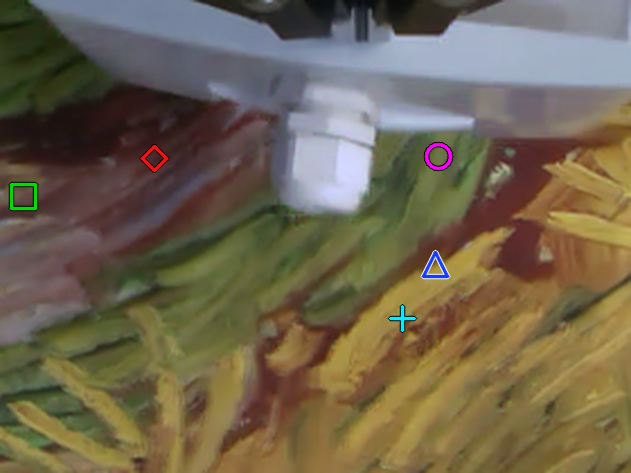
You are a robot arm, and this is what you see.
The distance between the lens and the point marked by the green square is 17.8 in.
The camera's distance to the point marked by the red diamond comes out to 17.9 in.
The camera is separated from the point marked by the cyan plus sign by 17.7 in.
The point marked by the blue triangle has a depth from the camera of 17.8 in.
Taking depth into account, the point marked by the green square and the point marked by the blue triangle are 7.2 in apart.
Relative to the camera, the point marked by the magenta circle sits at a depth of 18.0 in.
